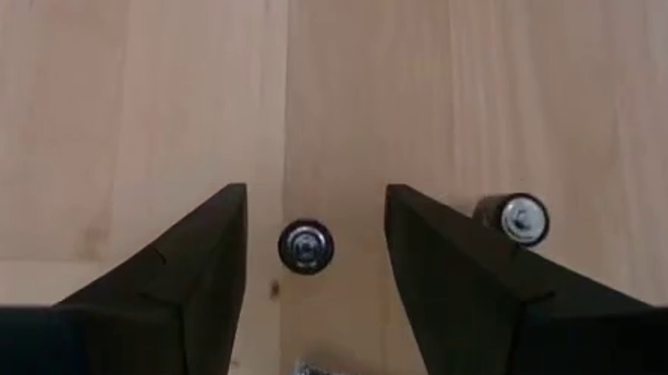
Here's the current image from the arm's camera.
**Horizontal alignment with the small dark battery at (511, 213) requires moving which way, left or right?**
For the small dark battery at (511, 213), it's right.

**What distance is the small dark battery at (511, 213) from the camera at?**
Estimated at 3.6 inches.

